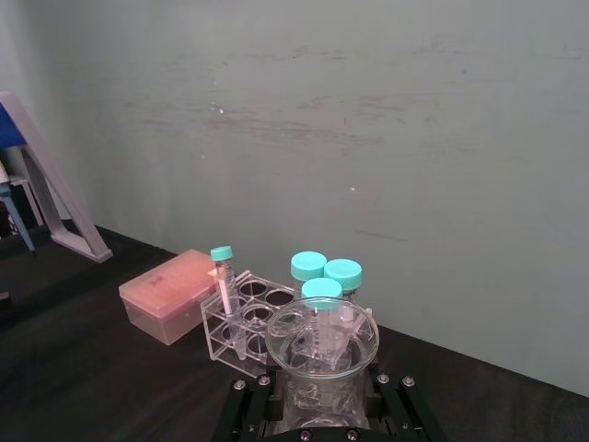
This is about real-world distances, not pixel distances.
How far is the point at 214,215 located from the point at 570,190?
752 mm

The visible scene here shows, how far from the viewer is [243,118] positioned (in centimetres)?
78.5

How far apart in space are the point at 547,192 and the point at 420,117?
0.218 meters

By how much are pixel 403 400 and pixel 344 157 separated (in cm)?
59.3

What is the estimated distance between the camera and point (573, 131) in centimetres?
48.7

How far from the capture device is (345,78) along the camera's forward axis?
629 millimetres

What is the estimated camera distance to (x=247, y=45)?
711mm

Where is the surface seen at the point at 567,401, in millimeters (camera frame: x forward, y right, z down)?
(328, 249, 163)

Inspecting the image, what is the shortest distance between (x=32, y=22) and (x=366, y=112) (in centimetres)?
109.5

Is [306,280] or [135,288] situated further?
[135,288]

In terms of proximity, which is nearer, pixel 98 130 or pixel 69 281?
pixel 69 281

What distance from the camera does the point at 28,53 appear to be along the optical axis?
45.93 inches

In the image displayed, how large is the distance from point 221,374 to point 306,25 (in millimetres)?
571

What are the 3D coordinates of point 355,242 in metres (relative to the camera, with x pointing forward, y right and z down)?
(0.745, 0.126, 0.043)

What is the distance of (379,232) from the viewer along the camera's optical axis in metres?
0.705

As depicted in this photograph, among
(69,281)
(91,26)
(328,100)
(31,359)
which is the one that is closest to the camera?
(31,359)

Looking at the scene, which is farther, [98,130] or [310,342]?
[98,130]

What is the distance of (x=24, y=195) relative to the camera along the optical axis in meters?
1.420

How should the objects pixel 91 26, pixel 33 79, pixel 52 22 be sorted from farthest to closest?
pixel 33 79 > pixel 52 22 > pixel 91 26

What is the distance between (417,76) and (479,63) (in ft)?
0.291

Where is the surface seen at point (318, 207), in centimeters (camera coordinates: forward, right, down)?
(76.2, 5.2, -2.9)

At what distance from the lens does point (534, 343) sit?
62.2 centimetres

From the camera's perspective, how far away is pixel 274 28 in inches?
26.18
